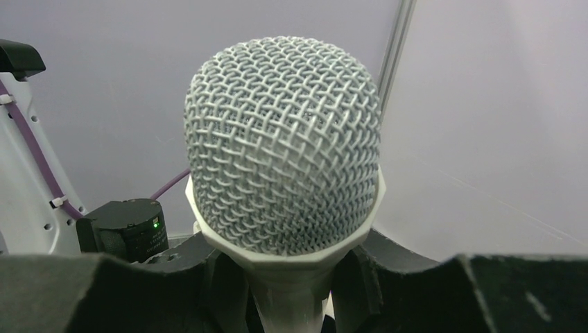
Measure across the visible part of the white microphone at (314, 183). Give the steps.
True size ~ 4.9 cm
Opposite edges: (192, 188), (382, 181)
Size in pixels = sqrt((382 - 192)**2 + (188 - 181)**2) = 190 px
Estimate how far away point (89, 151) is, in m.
0.602
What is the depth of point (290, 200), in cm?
6.4
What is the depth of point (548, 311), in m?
0.031
